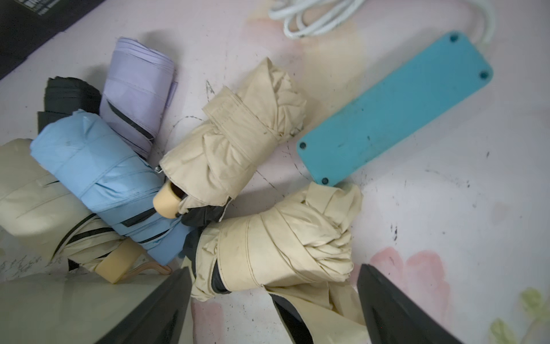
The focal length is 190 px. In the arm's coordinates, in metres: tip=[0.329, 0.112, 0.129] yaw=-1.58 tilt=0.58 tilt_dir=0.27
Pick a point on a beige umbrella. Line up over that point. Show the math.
Beige umbrella: pixel (285, 235)
Spot straight below the gripper: (286, 243)
Gap right in the image ~ -0.001 m
Gap up in the image ~ 0.005 m
Image right, in the arm's axes = (cos(yaw), sin(yaw)) = (cos(-1.58), sin(-1.58)) = (-0.009, -1.000)
Image up, in the arm's axes = (-sin(yaw), cos(yaw)) = (1.000, -0.009)
Move = gap right * image right + gap up * image up = -0.001 * (-0.009, -1.000) + 0.005 * (1.000, -0.009) = (0.005, 0.001) m
Goal = tip + move = (0.329, 0.112) + (0.005, 0.001) = (0.334, 0.113) m
Distance to move = sqrt(0.005**2 + 0.001**2) = 0.005 m
Lined up to begin with (within 0.02 m)? 0.005 < 0.02, so yes
